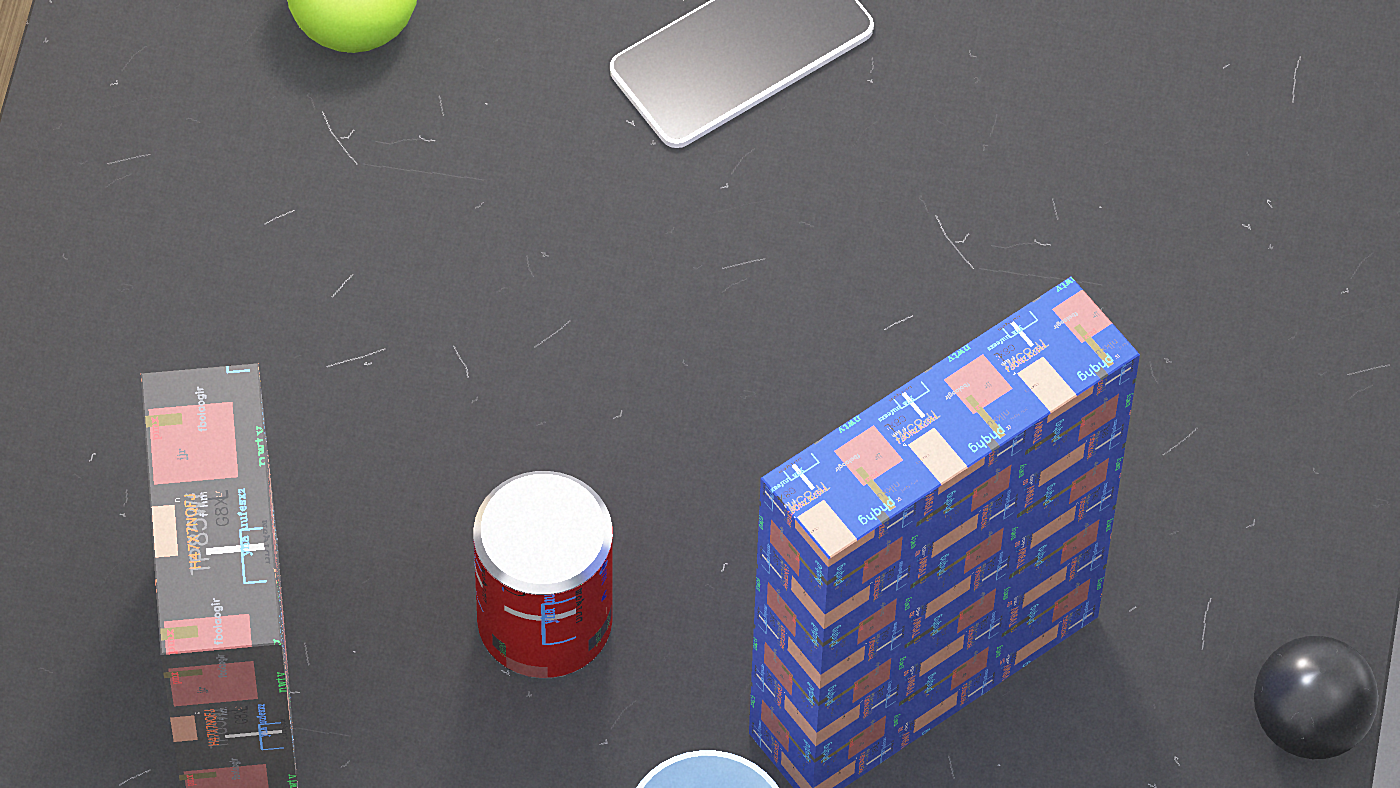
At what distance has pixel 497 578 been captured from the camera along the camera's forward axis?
3.172 meters

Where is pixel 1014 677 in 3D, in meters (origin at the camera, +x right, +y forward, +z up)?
(0.172, 3.266, -0.155)

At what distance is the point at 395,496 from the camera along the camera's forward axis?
10.875ft

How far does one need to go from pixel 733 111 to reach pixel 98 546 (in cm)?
44.8

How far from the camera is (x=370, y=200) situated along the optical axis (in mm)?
3406

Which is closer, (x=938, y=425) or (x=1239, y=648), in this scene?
(x=938, y=425)

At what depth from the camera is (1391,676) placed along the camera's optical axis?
4228 millimetres

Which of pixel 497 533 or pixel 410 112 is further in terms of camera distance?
pixel 410 112

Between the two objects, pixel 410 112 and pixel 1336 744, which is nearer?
pixel 1336 744

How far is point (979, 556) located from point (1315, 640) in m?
0.225

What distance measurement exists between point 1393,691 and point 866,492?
1.314 meters

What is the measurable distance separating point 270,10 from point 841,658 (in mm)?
616

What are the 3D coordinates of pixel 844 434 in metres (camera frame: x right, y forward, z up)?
(0.072, 2.998, -0.020)

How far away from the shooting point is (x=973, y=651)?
319.9 cm

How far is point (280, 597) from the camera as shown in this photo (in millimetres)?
3199

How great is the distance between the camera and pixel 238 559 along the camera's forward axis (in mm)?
3069

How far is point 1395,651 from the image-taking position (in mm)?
4238
